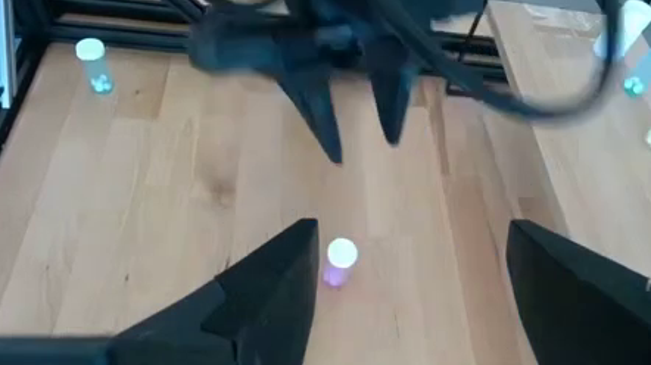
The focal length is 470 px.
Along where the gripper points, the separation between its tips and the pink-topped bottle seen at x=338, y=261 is 0.27 meters.
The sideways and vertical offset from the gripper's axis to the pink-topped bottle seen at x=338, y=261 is 0.03 meters to the left and 0.18 meters down.
